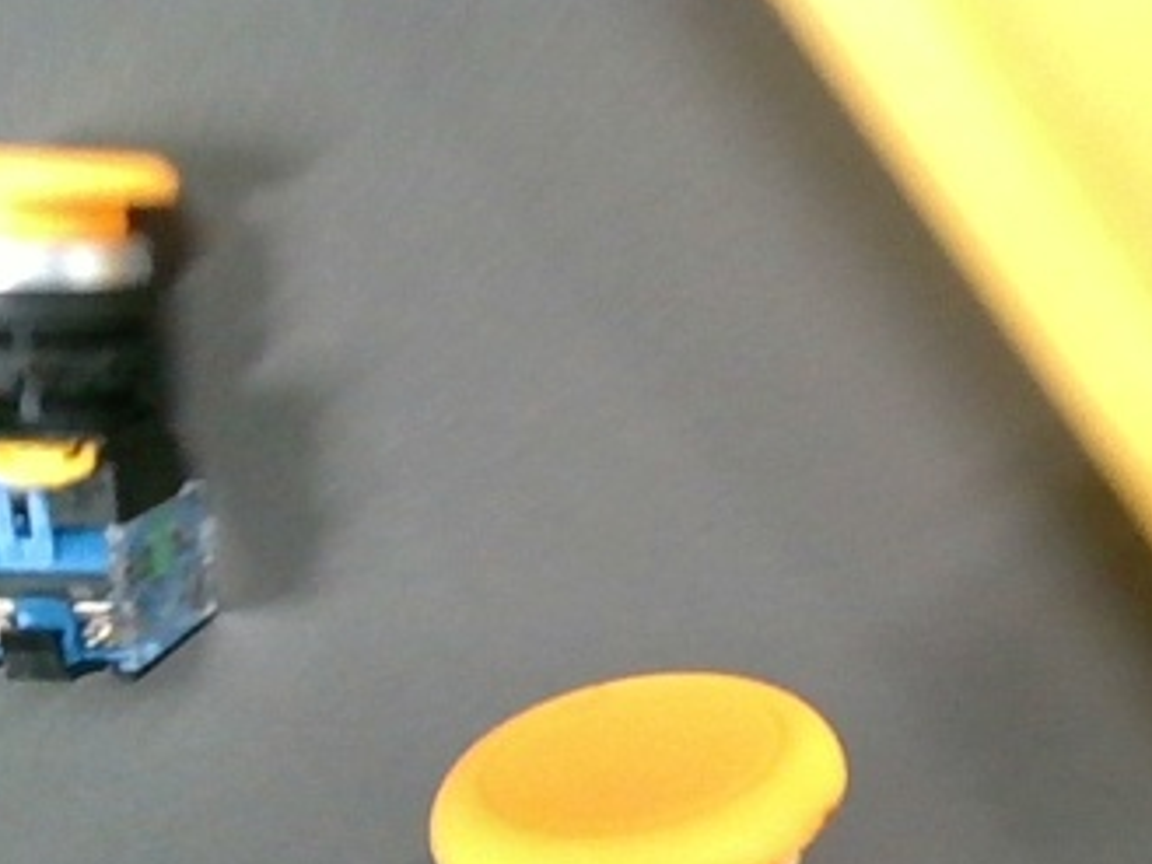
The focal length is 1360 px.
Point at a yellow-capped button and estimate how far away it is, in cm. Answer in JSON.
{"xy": [40, 194], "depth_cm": 18.9}
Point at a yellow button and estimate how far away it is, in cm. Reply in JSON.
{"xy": [646, 795], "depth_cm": 12.8}
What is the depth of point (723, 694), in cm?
14.4
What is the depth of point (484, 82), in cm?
21.6
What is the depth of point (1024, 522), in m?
0.240
